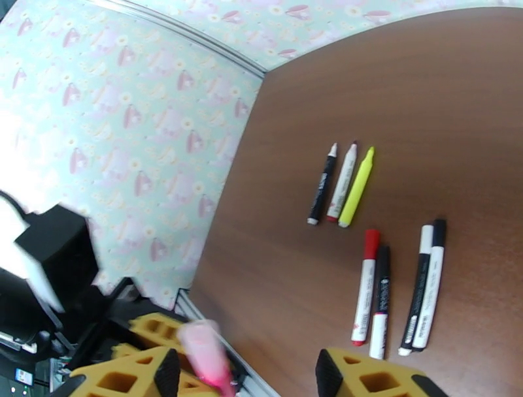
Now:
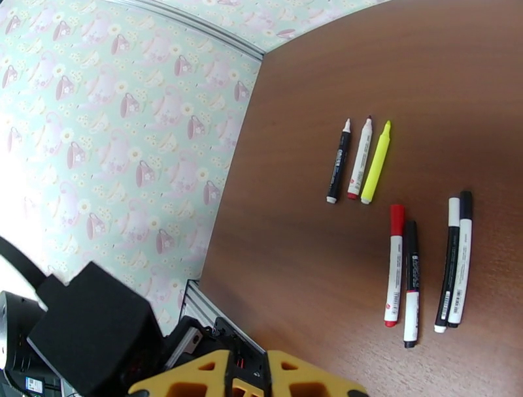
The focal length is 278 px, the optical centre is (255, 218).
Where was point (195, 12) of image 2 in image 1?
[200, 27]
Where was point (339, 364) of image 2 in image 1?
[309, 377]
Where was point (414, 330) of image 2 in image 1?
[380, 351]
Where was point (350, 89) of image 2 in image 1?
[340, 114]
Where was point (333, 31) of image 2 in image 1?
[330, 54]
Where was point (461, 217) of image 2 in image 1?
[433, 245]
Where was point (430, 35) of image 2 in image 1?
[422, 60]
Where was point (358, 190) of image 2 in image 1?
[337, 214]
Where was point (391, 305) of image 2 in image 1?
[359, 326]
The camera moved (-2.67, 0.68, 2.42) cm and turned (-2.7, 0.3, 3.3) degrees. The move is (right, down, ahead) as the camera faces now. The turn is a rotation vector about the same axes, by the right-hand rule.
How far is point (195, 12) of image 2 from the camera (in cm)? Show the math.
In image 1: (200, 27)
Lens distortion: too large to triangulate
Depth ≈ 58.9 cm
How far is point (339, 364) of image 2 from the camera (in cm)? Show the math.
In image 1: (309, 377)
Lens distortion: too large to triangulate
Depth ≈ 32.1 cm
